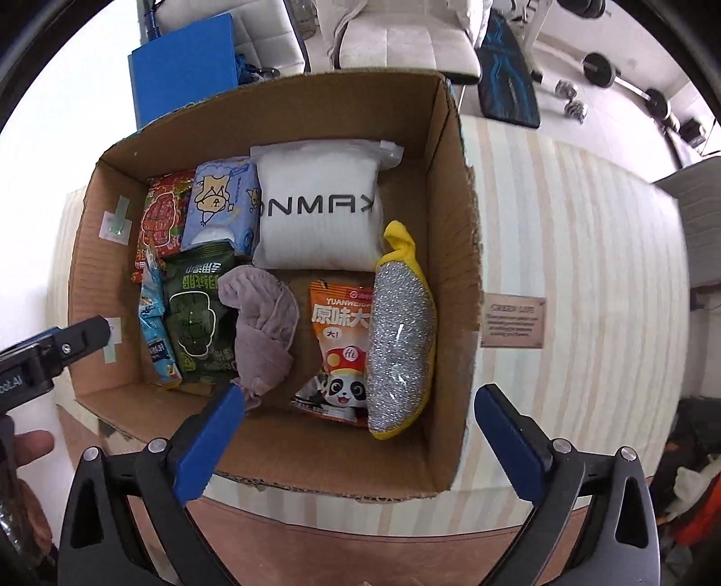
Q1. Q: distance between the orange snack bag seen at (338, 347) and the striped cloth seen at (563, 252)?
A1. 22.4 centimetres or so.

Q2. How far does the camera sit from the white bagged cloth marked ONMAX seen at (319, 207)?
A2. Roughly 16.5 centimetres.

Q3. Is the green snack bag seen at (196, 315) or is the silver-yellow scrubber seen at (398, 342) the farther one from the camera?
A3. The green snack bag, I'd say.

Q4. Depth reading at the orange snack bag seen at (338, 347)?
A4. I'd estimate 18.8 centimetres.

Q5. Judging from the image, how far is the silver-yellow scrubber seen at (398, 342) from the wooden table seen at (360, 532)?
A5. approx 22.8 centimetres

